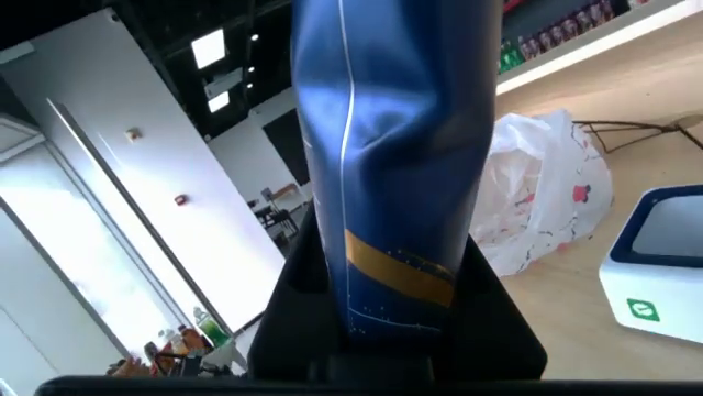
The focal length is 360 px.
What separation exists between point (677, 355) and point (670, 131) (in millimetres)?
422

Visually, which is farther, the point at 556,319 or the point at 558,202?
the point at 558,202

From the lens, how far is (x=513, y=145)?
0.58 m

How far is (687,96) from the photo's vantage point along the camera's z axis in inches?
21.01

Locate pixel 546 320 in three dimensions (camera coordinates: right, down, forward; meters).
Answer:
(0.194, 0.120, 0.353)

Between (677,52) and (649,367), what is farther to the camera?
(677,52)

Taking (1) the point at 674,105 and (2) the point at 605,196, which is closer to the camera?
(2) the point at 605,196

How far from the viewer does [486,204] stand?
0.65 meters

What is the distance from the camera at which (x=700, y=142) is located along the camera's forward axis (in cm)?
46.8

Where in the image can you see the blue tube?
(391,143)

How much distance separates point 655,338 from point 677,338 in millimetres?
13

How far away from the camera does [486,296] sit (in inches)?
3.07

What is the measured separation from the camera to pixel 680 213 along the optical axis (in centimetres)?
27.7

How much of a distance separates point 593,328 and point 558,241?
131 millimetres

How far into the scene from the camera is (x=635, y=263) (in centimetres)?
26.5

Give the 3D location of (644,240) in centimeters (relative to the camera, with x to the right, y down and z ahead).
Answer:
(23.0, 3.2, 27.8)

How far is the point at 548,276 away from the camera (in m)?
0.41

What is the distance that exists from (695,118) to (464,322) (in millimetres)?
675
